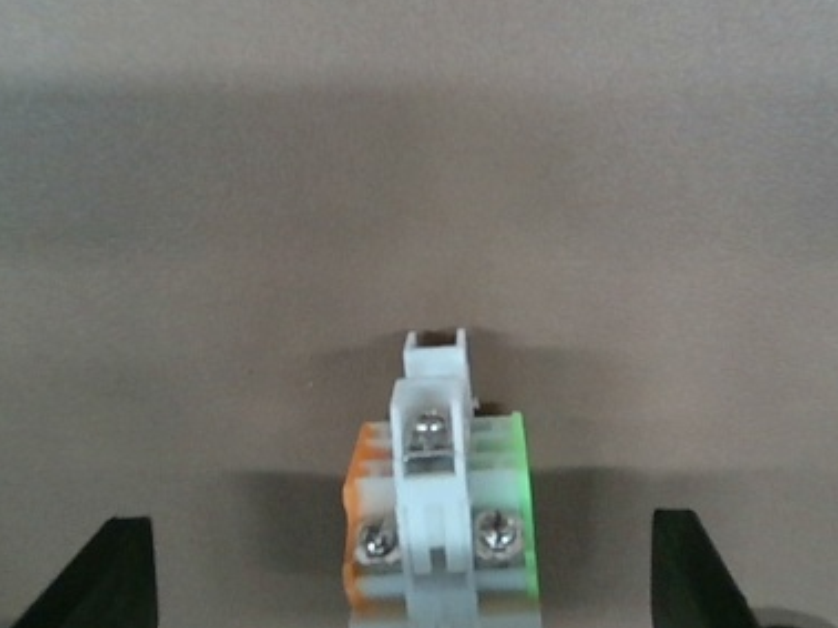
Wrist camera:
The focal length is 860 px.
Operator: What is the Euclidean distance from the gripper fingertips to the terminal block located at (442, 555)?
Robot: Roughly 35 millimetres.
